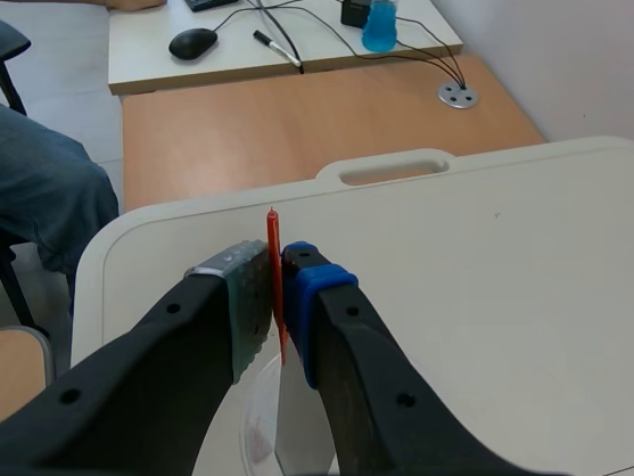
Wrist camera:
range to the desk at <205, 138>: 0.73 m.
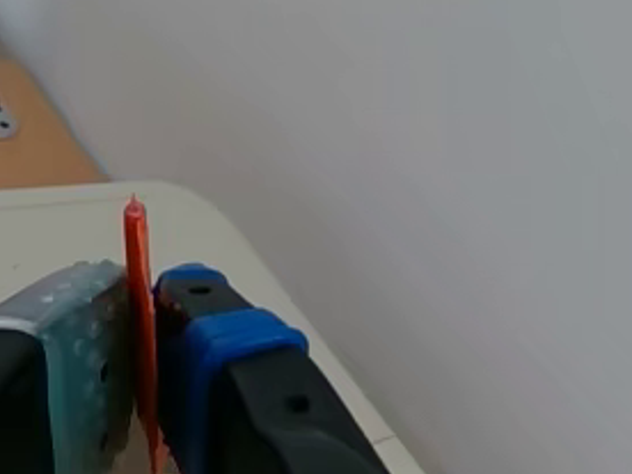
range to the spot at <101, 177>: 1.05 m.
